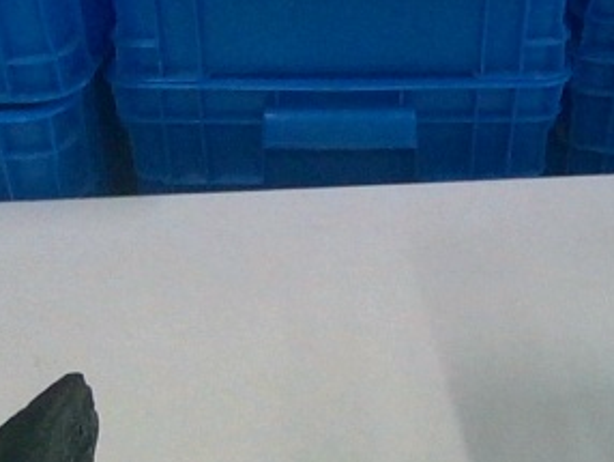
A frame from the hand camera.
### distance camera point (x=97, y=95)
0.585 m

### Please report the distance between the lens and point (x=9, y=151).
0.554 m

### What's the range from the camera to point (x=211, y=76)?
0.576 m

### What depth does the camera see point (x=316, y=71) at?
0.572 m

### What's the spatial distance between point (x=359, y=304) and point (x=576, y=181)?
0.188 m

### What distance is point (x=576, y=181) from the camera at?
0.552 m

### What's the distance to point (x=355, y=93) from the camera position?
0.574 m

